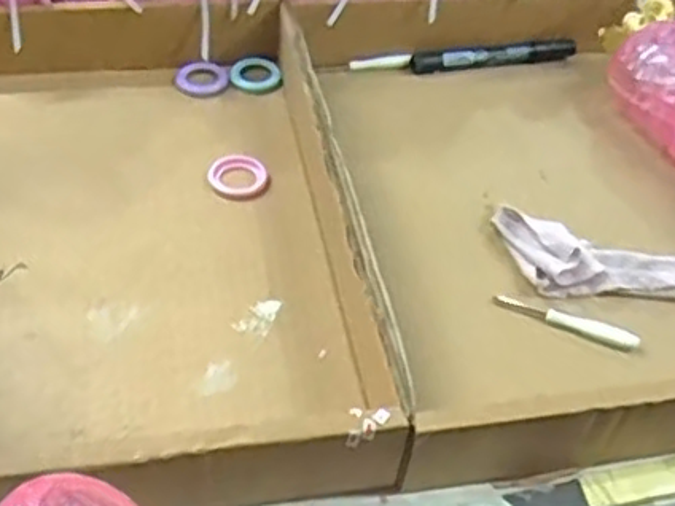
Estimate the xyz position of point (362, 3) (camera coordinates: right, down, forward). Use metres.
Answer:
(0.018, -0.182, 0.664)

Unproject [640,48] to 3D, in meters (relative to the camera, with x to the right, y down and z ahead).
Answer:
(0.213, -0.144, 0.639)

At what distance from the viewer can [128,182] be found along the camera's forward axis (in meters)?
0.585

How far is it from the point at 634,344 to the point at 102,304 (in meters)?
0.301

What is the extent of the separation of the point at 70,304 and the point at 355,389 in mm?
168

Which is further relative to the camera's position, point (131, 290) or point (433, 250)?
point (433, 250)

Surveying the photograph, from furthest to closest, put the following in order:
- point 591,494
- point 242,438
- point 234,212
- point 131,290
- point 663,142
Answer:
1. point 663,142
2. point 234,212
3. point 131,290
4. point 591,494
5. point 242,438

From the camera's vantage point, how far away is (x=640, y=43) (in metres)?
0.640

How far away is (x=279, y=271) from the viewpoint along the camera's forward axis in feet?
1.765

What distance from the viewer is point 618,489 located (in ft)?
1.500

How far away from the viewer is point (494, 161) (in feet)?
2.075

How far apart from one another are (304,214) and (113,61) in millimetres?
195

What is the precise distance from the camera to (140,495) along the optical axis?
0.427 meters

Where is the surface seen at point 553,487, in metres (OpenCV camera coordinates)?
(0.109, 0.119, 0.461)

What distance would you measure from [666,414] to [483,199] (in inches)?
8.02

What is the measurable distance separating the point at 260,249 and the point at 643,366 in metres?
0.233

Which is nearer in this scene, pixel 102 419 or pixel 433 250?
pixel 102 419

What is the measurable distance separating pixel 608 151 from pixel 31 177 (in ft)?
1.304

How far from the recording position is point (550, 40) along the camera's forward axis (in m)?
0.713

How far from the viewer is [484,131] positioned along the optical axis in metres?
0.653

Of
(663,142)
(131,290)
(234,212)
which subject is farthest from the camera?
(663,142)

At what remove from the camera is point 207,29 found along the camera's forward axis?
2.099ft
